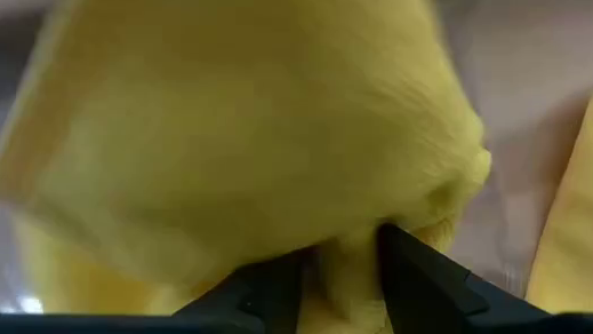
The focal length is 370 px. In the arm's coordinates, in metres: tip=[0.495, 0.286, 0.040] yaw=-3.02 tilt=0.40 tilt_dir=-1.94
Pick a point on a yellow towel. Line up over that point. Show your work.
Yellow towel: at (342, 255)
Where the gripper would land: (345, 244)
Offset right in the image ≈ -0.005 m
Offset up in the image ≈ 0.000 m
Image right, in the arm's axes = (cos(yaw), sin(yaw)) = (cos(-3.02), sin(-3.02)) = (-0.993, -0.121)
Image up, in the arm's axes = (-sin(yaw), cos(yaw)) = (0.121, -0.993)
Move = offset right × image right + offset up × image up = -0.005 × (-0.993, -0.121) + 0.000 × (0.121, -0.993) = (0.005, 0.001) m
Target = tip + move = (0.495, 0.286) + (0.005, 0.001) = (0.500, 0.287) m
Length of the move = √(0.005² + 0.001²) = 0.005 m
Already lined up (within 0.02 m)? 0.005 < 0.02, so yes
